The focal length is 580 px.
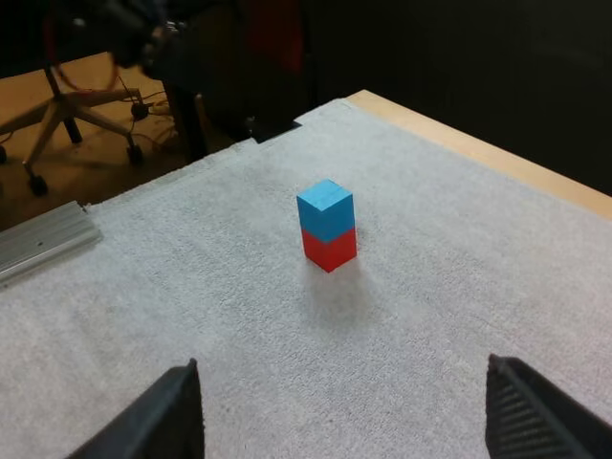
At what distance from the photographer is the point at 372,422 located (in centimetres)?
45.0

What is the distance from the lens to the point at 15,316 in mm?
584

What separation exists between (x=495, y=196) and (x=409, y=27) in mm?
465

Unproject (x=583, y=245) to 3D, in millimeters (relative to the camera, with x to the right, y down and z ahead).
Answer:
(268, 6, 580)

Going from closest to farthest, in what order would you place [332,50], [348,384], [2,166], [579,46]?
[348,384] → [579,46] → [332,50] → [2,166]

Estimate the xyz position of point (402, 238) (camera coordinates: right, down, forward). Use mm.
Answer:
(94, 0, 616)

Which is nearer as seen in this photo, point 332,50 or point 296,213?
point 296,213

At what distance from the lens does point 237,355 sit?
0.515 m

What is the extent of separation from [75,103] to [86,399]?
7.621 feet

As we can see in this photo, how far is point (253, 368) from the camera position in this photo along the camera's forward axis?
0.502 meters

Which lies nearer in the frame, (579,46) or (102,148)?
(579,46)

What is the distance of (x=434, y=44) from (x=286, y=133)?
34.0cm

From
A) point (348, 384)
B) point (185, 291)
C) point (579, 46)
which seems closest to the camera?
point (348, 384)

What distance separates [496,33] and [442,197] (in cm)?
37.5

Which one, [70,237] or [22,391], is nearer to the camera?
[22,391]

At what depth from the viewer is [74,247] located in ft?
2.158

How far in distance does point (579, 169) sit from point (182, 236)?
2.066 feet

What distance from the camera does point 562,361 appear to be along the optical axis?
1.560 feet

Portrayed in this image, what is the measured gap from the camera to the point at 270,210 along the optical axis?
2.229 feet

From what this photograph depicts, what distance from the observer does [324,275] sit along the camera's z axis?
58.3 centimetres

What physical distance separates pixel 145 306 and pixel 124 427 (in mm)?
505

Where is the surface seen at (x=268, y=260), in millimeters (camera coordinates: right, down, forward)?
(-47, 23, 611)

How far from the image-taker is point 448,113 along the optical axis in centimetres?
103.5
